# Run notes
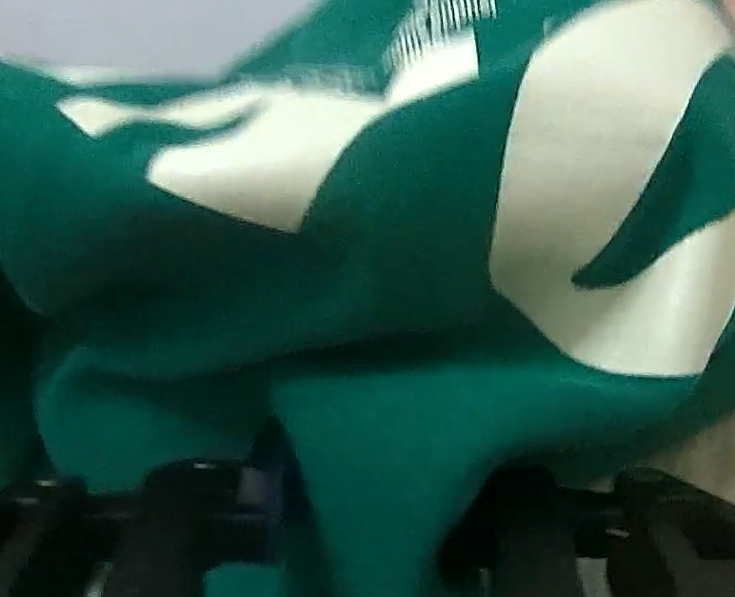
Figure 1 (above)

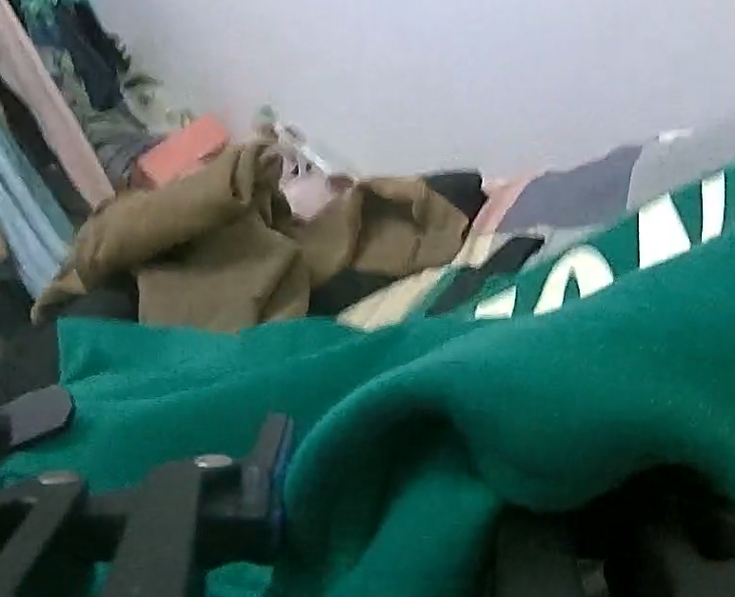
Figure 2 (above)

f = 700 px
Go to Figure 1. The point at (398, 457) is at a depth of 3.8 inches.
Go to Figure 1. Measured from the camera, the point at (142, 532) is 3.0 inches away.
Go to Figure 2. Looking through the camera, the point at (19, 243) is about 64.3 inches away.
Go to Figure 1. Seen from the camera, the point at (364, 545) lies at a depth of 3.8 inches.
